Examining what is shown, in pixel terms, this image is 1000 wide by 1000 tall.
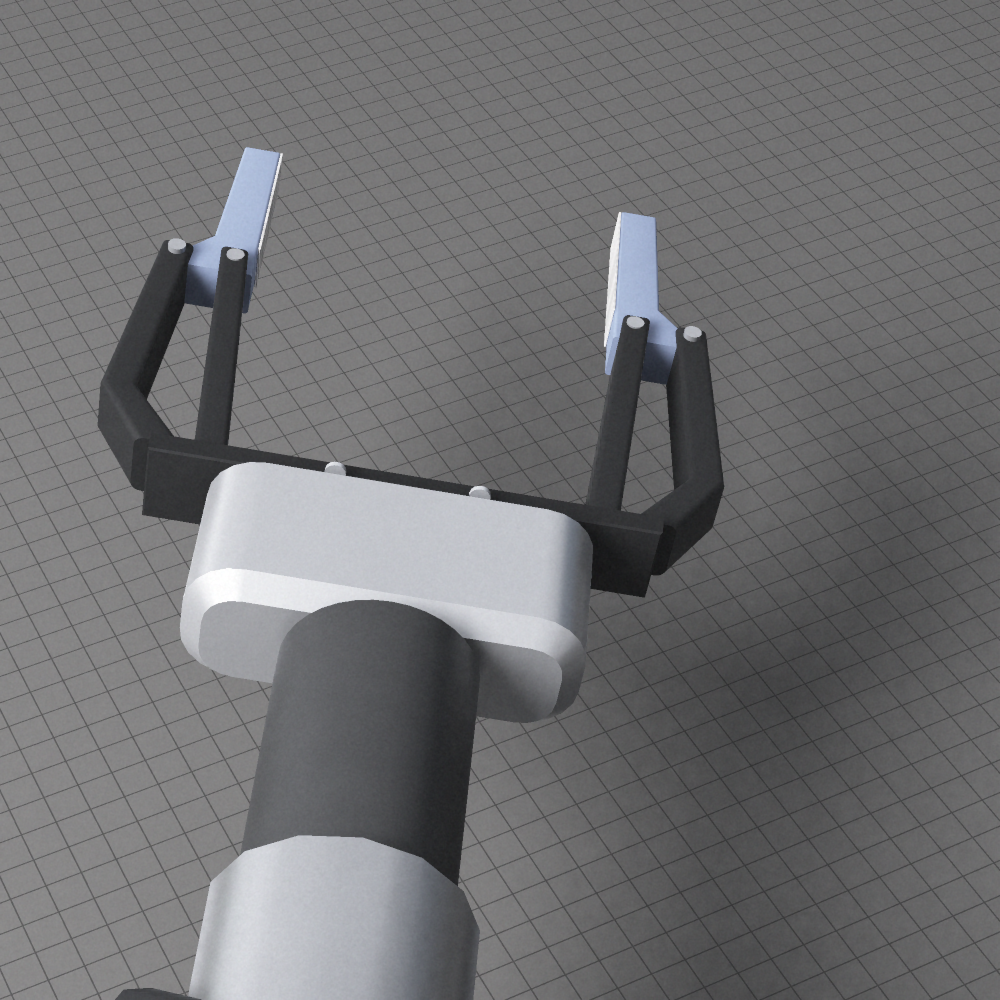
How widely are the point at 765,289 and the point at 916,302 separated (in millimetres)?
48

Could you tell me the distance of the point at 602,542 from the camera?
2.005ft

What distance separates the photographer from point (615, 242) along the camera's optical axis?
70.1 centimetres

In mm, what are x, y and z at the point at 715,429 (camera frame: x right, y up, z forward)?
(53, 17, 643)

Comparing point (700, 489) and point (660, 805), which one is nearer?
point (700, 489)

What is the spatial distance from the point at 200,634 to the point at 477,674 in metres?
0.062

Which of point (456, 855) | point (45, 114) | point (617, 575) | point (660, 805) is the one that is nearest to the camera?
point (456, 855)

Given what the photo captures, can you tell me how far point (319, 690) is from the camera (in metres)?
0.544

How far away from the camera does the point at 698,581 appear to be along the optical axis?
2.419 feet

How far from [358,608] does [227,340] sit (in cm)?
10.5

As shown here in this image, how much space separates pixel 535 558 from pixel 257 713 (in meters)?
0.144

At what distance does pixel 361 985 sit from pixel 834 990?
0.614 feet

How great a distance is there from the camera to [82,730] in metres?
0.697

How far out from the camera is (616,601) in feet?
2.400

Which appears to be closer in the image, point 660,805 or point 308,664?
point 308,664

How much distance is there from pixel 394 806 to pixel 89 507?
268 mm

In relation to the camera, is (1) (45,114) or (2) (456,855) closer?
(2) (456,855)

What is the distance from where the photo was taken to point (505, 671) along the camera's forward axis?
57.7cm

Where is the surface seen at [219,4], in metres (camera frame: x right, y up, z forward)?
(-0.104, 0.184, 0.967)

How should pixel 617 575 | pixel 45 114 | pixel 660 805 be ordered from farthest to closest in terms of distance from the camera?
pixel 45 114 > pixel 660 805 > pixel 617 575

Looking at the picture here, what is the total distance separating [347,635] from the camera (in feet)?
1.817

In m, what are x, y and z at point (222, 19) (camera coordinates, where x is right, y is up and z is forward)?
(-0.102, 0.177, 0.959)

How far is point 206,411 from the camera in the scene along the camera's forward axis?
61.6 centimetres
